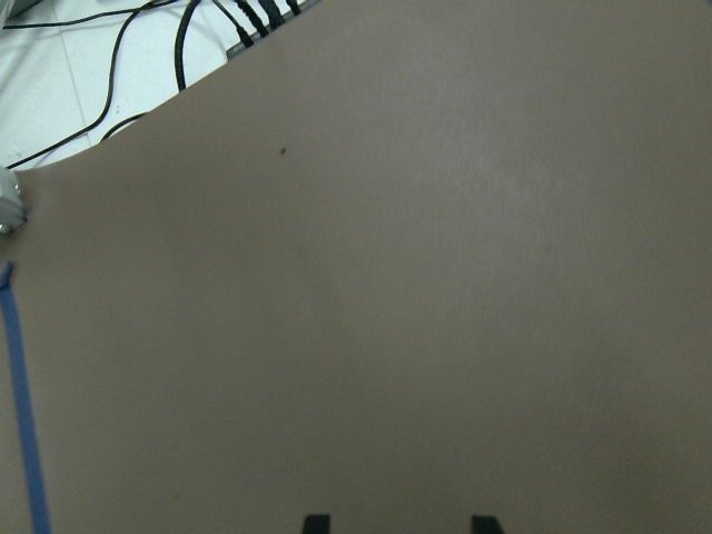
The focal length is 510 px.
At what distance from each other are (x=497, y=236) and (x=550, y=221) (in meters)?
0.02

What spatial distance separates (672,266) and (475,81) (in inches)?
5.06

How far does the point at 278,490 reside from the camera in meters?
0.23

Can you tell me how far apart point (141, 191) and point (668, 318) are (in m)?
0.28

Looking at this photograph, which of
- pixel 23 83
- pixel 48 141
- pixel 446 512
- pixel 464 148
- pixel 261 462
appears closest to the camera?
pixel 446 512

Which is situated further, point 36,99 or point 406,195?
point 36,99

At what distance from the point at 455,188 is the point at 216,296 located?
0.436 ft

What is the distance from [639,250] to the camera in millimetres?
216

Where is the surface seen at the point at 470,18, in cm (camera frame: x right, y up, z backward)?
(6.1, 13.3, -27.7)

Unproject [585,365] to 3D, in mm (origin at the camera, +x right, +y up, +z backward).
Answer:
(92, -41, -208)

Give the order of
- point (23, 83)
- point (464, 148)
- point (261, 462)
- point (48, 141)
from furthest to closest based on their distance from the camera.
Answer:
point (23, 83)
point (48, 141)
point (464, 148)
point (261, 462)

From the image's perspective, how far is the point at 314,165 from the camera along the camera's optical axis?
0.28 metres

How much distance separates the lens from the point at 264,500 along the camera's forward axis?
0.741 ft

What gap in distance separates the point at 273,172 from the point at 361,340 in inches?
4.25

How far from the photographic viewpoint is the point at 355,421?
0.734 feet

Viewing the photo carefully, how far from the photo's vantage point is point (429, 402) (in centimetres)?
21.6

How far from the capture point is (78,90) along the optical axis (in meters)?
0.51

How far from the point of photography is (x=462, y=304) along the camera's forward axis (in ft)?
0.75

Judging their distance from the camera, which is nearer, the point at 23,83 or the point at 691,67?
the point at 691,67

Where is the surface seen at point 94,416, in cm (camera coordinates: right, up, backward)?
(-13.6, -7.8, -26.4)

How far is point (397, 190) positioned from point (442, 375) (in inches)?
3.69

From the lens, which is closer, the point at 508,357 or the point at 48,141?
the point at 508,357

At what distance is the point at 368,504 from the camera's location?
21.1 cm
